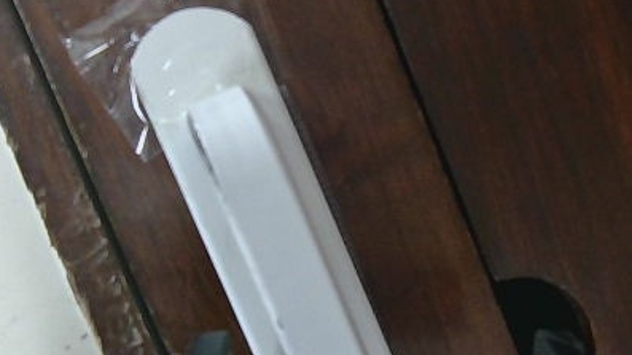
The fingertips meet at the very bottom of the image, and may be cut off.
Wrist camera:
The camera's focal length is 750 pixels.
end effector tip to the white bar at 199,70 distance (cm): 7
